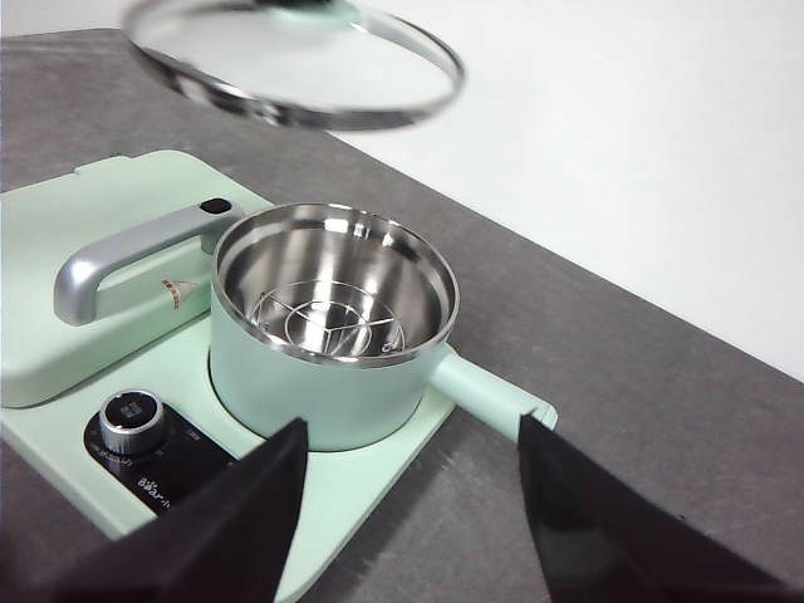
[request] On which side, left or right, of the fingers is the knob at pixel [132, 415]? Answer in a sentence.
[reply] To grasp the knob at pixel [132, 415], the jaws have to slide left.
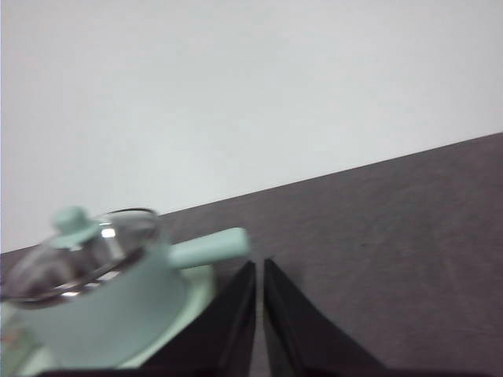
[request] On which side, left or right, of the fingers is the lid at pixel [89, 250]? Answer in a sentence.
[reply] To grasp the lid at pixel [89, 250], the jaws have to slide left.
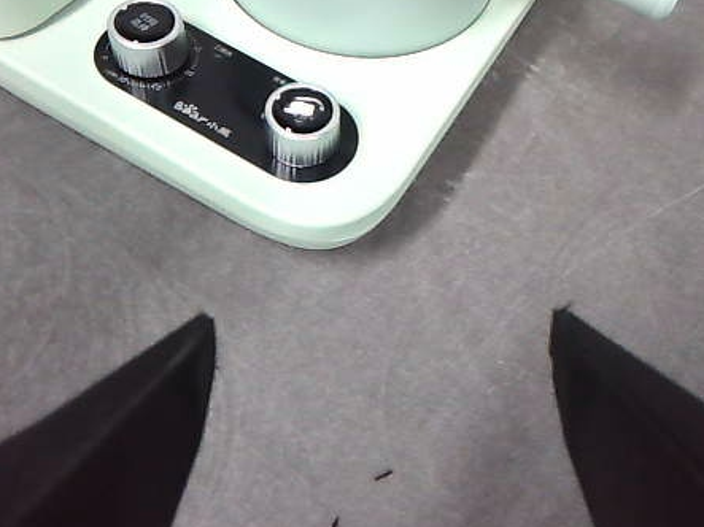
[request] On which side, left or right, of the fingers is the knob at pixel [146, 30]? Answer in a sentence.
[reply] To grasp the knob at pixel [146, 30], the jaws have to slide left.
